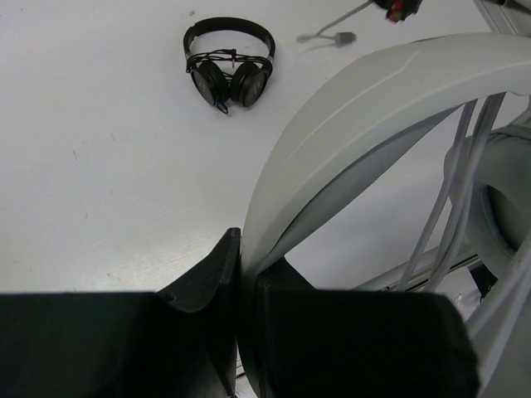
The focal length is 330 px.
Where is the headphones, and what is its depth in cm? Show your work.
Location: (218, 86)
Edge pixels: (187, 65), (272, 65)
Span in pixels = 272 - 187 = 85 px
Actual span ≈ 13.5 cm
Distance = focal length · actual span / span in pixels = 330 · 13.5 / 85 = 52.4 cm
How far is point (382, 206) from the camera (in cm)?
54.0
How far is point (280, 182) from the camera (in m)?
0.098
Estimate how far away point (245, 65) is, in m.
0.501
